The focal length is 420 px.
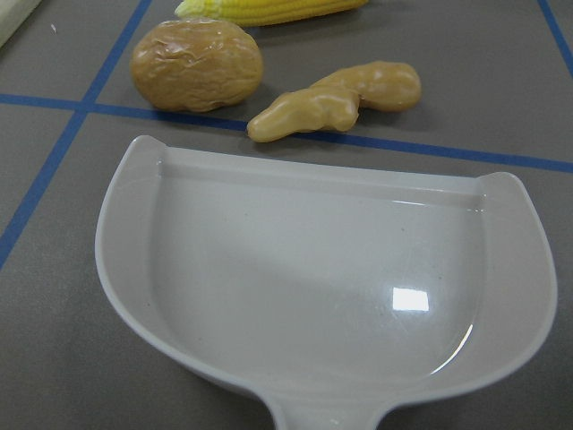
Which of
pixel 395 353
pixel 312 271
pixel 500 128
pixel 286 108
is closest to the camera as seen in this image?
pixel 395 353

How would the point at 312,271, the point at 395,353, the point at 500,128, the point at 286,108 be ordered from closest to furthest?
the point at 395,353 < the point at 312,271 < the point at 286,108 < the point at 500,128

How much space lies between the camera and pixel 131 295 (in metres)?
0.222

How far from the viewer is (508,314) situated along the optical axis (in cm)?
22.0

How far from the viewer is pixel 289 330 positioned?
220mm

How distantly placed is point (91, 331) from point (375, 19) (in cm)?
35.8

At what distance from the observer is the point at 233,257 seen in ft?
0.795

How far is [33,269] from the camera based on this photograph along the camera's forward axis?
0.233 m

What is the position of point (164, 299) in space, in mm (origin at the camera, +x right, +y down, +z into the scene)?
(-67, 45, 226)

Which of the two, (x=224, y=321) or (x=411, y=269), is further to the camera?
(x=411, y=269)

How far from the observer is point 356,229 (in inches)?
10.14

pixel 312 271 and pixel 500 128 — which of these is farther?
pixel 500 128

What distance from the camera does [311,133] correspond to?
30.5 centimetres

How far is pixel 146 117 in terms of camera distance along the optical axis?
30.5 cm

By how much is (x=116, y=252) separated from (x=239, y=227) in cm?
7.1

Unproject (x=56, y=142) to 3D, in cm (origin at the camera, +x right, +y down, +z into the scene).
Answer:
(-15.9, -5.1, 28.7)

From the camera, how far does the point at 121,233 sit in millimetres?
240

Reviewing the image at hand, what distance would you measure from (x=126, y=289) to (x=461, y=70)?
0.318 m

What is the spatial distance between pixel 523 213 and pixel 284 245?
0.483ft

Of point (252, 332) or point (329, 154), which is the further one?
point (329, 154)

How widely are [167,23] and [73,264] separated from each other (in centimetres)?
17.3

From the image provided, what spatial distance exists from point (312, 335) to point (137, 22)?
1.040 feet

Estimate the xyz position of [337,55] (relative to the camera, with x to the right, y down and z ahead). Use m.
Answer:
(0.044, -0.140, 0.360)
